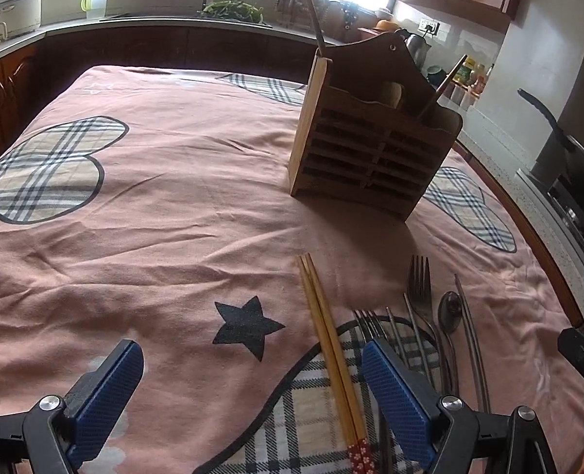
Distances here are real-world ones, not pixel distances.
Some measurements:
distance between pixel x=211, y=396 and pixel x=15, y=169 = 12 inches
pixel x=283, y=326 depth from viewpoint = 8 inches
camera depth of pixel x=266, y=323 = 7 inches
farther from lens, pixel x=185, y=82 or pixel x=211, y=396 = pixel x=185, y=82
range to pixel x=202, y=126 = 14 inches
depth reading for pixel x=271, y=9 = 53 inches
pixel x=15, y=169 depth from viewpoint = 8 inches
